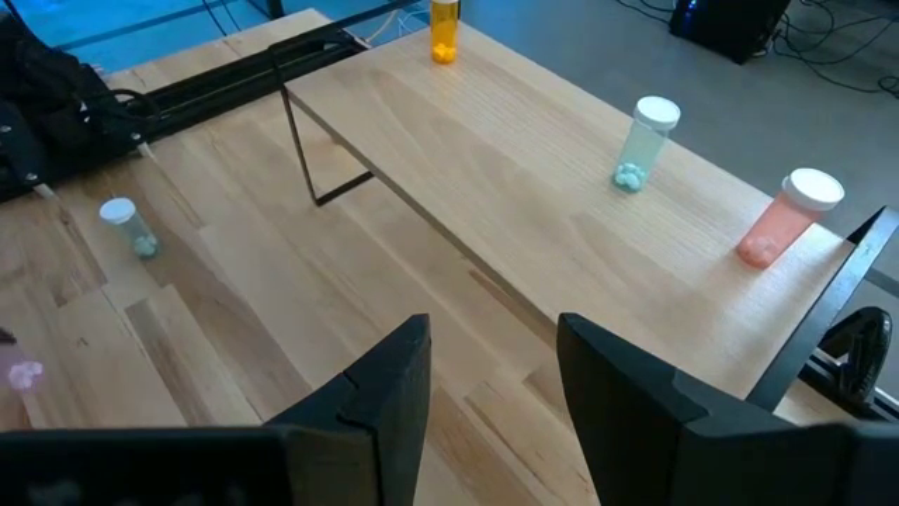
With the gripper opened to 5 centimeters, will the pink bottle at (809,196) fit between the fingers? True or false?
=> true
